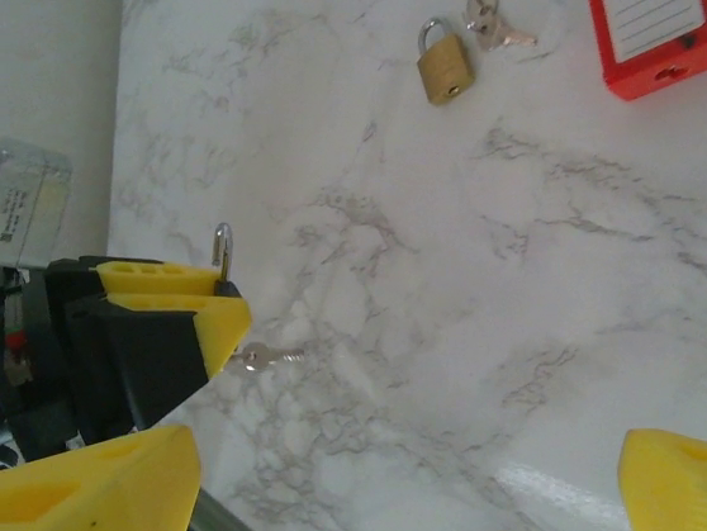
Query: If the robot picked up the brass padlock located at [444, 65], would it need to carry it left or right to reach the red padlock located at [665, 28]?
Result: right
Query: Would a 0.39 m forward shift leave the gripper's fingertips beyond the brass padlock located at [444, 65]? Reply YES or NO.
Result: YES
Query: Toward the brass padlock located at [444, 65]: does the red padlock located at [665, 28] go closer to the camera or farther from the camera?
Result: farther
